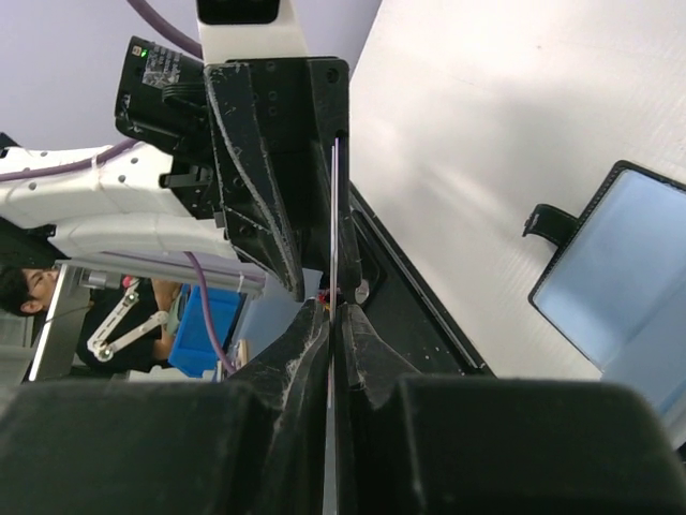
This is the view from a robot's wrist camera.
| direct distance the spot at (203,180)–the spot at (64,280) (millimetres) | 662 |
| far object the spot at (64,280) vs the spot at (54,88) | spot at (64,280) |
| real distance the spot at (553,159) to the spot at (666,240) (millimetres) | 99 |
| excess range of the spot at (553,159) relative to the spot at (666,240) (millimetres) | 78 |
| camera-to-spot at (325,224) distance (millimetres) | 223 |
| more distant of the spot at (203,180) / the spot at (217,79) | spot at (203,180) |
